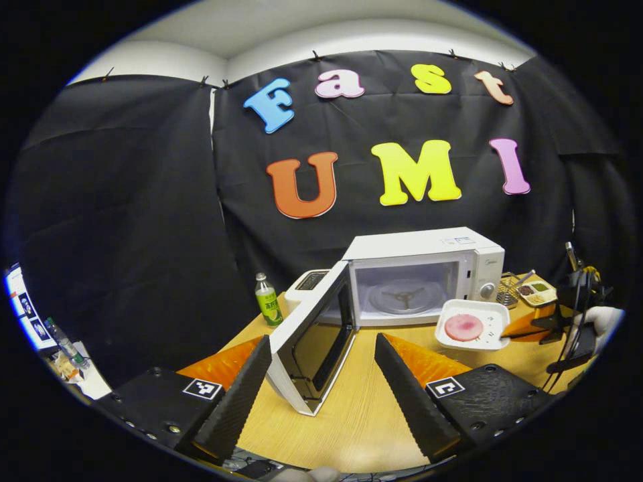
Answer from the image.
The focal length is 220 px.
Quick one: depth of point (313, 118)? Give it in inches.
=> about 30.8 in
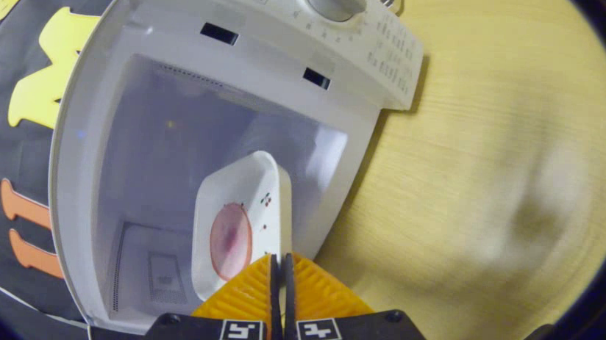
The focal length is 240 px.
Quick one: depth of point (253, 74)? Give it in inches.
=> about 5.8 in
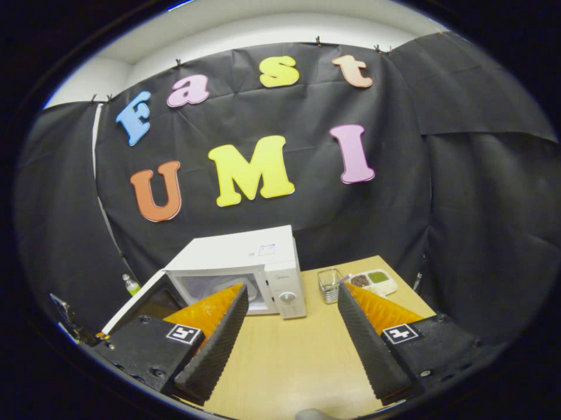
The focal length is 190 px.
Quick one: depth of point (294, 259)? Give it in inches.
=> about 19.3 in
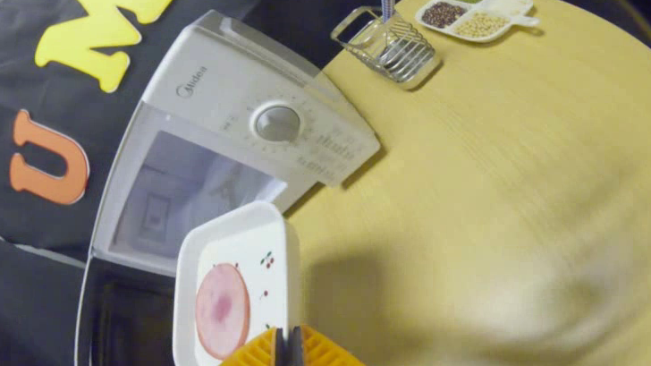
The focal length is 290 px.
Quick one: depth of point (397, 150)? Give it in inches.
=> about 14.0 in
